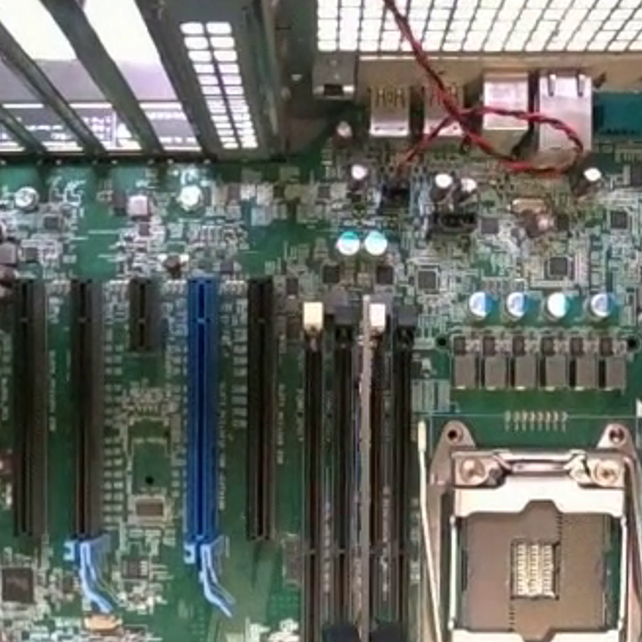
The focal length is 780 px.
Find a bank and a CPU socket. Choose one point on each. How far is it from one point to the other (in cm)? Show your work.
Bank: at (358, 442), depth ≈ 26.6 cm
CPU socket: at (535, 560), depth ≈ 26.7 cm
Difference in the image plane ≈ 7.4 cm
Depth difference = 26.7 − 26.6 = 0.1 cm
Total distance = √(difference in the image plane² + depth difference²) = √(7.4² + 0.1²) = 7.4 cm
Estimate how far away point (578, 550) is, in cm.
26.7
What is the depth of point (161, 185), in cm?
27.1
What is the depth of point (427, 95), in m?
0.25
